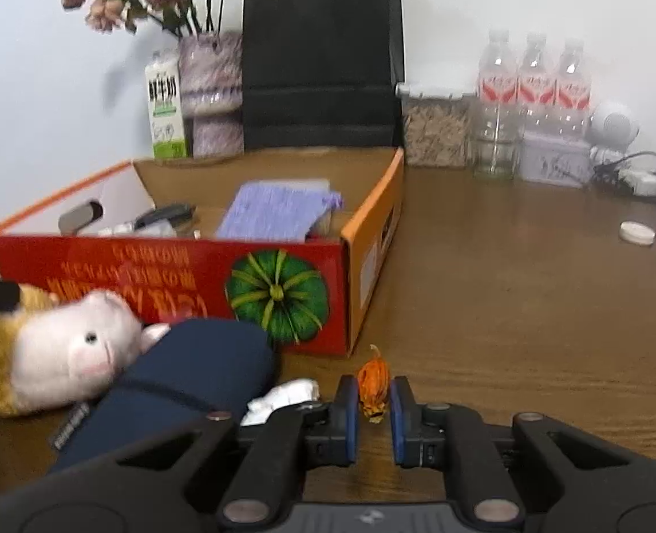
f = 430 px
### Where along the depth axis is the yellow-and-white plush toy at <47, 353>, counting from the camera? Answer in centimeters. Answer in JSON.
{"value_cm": 18.5}

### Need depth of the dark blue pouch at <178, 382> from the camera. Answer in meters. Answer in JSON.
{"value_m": 0.181}

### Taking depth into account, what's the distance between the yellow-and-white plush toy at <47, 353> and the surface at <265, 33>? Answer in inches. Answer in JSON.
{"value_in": 23.7}

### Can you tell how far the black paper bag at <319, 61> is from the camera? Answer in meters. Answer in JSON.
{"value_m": 0.607}

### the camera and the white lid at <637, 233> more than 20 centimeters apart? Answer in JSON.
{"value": true}

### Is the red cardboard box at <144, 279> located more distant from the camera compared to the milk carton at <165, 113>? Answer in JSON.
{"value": false}

